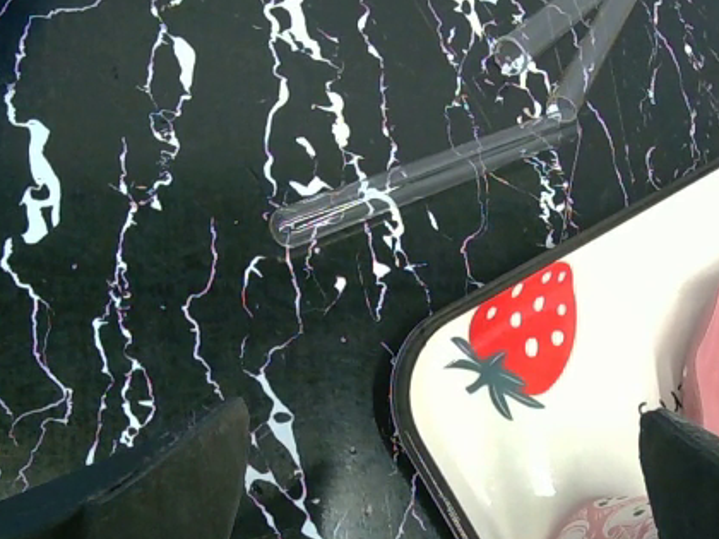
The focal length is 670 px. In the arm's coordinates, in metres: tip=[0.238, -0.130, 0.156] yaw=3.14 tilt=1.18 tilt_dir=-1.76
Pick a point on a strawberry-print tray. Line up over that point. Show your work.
Strawberry-print tray: at (524, 387)
Where the gripper would land: (307, 467)
Error right in the image ~ 0.102 m
Error up in the image ~ 0.043 m
Image right, in the arm's axes = (cos(yaw), sin(yaw)) = (cos(3.14), sin(3.14)) = (-1.000, 0.002)
Image up, in the arm's axes = (-sin(yaw), cos(yaw)) = (-0.002, -1.000)
Move = error right * image right + error up * image up = 0.102 * (-1.000, 0.002) + 0.043 * (-0.002, -1.000) = (-0.102, -0.043) m
Goal = tip + move = (0.238, -0.130) + (-0.102, -0.043) = (0.136, -0.173) m
Distance to move = sqrt((-0.102)**2 + (-0.043)**2) = 0.111 m
Already lined up (within 0.02 m)? 0.111 >= 0.02, so no
